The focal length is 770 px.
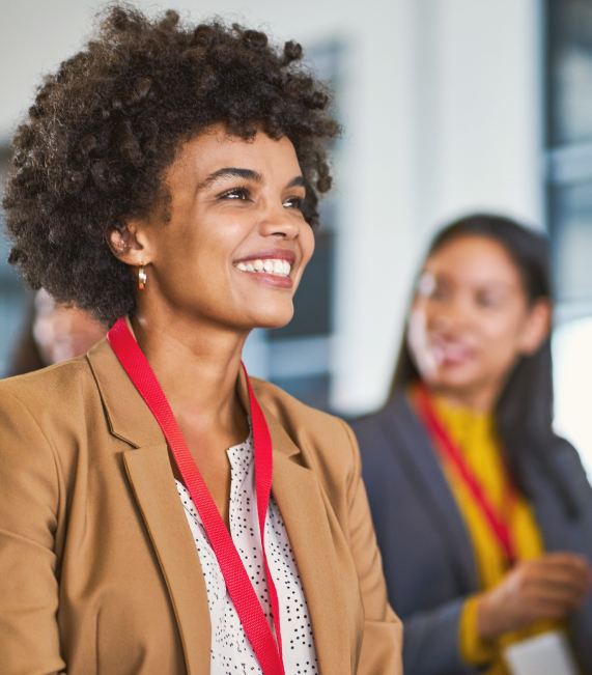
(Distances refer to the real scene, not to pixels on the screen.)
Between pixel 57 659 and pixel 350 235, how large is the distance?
3.48 metres

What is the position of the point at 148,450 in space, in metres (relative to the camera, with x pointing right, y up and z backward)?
(-0.25, -0.19, -1.31)

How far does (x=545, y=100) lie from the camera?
3746 mm

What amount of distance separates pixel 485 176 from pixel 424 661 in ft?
7.79

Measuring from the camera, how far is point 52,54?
5.36 meters

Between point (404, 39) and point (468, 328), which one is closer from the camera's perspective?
point (468, 328)

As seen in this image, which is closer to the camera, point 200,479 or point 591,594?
point 200,479

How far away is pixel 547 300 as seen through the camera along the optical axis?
3.17m

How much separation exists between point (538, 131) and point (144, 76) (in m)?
2.72

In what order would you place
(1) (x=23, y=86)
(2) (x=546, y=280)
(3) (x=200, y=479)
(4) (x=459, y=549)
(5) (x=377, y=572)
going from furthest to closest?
(1) (x=23, y=86), (2) (x=546, y=280), (4) (x=459, y=549), (5) (x=377, y=572), (3) (x=200, y=479)

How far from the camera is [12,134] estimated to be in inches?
66.2

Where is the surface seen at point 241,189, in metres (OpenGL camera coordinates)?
(-0.10, 0.28, -1.44)

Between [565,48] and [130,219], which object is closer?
[130,219]

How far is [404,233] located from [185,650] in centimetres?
325

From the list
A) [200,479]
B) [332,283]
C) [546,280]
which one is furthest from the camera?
[332,283]

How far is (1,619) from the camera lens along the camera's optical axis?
3.66ft

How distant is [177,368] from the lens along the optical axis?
148 cm

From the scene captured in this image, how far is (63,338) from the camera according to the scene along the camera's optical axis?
3.13m

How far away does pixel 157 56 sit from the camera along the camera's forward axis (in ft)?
4.87

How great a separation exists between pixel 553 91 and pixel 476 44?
45cm

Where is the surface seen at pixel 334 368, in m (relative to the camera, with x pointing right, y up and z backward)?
(0.22, -0.18, -4.45)

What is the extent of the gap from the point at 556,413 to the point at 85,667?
276cm

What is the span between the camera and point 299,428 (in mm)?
1613
